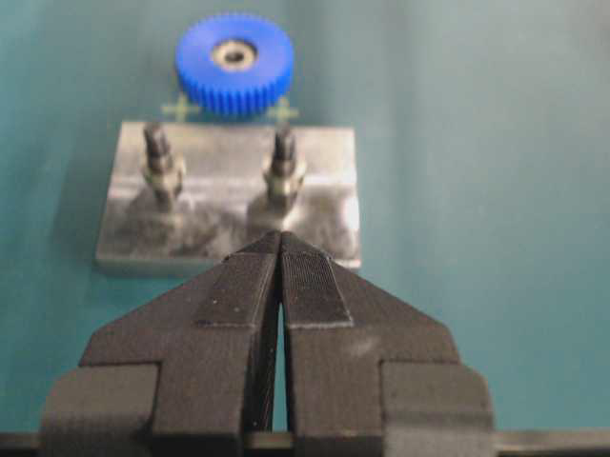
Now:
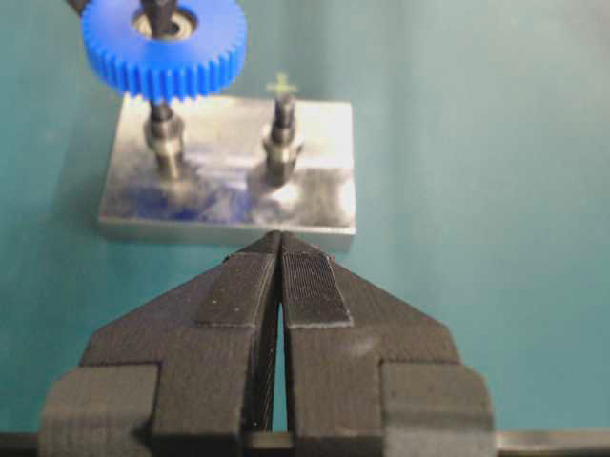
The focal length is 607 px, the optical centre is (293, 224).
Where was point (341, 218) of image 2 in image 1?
[346, 250]
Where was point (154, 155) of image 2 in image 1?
[153, 190]
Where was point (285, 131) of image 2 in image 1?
[286, 164]
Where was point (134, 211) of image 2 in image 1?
[133, 249]
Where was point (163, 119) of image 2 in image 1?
[161, 154]
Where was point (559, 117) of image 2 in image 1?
[566, 135]
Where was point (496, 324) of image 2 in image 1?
[508, 355]
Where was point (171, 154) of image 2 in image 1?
[169, 189]
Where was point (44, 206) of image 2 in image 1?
[41, 243]
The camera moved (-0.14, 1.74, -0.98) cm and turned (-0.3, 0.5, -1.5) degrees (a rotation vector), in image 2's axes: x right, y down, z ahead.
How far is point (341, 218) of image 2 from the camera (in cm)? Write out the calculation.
In image 1: (346, 250)
Lens distortion: small
Corrected for the turn = (346, 250) rotated by (0.3, -0.5, 1.5) degrees = (340, 248)
Shift in y = 248 − 218 = 30 px
Pixels from centre = 248 − 224 = 24 px
Depth = (focal length × move down − pixels from centre × move ahead) ÷ shift = (607 × 1.74 − 24 × (-0.98)) ÷ 30 = (1056.18 − (-23.52)) ÷ 30 = 1079.7 ÷ 30 = 36.0 cm
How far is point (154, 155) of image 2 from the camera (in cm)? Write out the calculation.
In image 1: (153, 190)
Lens distortion: small
Corrected for the turn = (153, 190) rotated by (0.3, -0.5, 1.5) degrees = (148, 183)
Shift in y = 183 − 155 = 28 px
Pixels from centre = 183 − 224 = -41 px
Depth = (focal length × move down − pixels from centre × move ahead) ÷ shift = (607 × 1.74 − (-41) × (-0.98)) ÷ 28 = (1056.18 − 40.18) ÷ 28 = 1016 ÷ 28 = 36.3 cm
